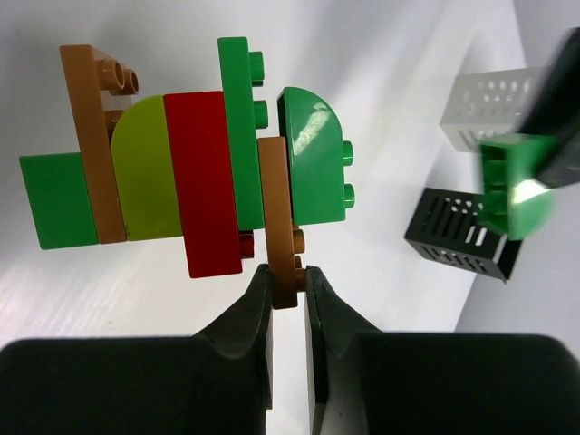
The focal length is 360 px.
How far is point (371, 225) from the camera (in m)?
0.39
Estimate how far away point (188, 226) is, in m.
0.12
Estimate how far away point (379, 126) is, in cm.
36.7
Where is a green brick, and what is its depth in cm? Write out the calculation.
Location: (55, 181)
Endpoints: (49, 155), (68, 246)
Span in the image = sqrt((68 - 49)^2 + (246 - 155)^2) = 93 px
True span: about 3.1 cm
Distance from the camera = focal length * true span / span in the image = 360 * 3.1 / 93 = 12.0 cm
